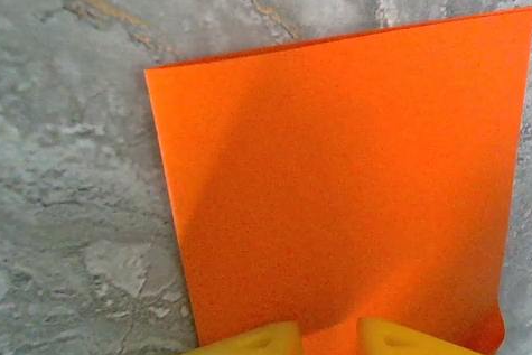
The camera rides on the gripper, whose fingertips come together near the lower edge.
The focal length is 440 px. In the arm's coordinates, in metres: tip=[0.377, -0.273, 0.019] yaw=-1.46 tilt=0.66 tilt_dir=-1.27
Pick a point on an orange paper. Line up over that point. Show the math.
Orange paper: at (339, 168)
Going straight down, the gripper lands at: (315, 336)
Offset right in the image ≈ 0.005 m
Offset up in the image ≈ 0.038 m
Image right, in the arm's axes = (cos(yaw), sin(yaw)) = (cos(-1.46), sin(-1.46)) = (0.111, -0.994)
Image up, in the arm's axes = (-sin(yaw), cos(yaw)) = (0.994, 0.111)
Move = offset right * image right + offset up * image up = 0.005 * (0.111, -0.994) + 0.038 * (0.994, 0.111) = (0.038, -0.001) m
Target = tip + move = (0.377, -0.273) + (0.038, -0.001) = (0.415, -0.274) m
Distance to move = sqrt(0.038^2 + (-0.001)^2) = 0.038 m
Already lined up (within 0.02 m)? 0.038 >= 0.02, so no
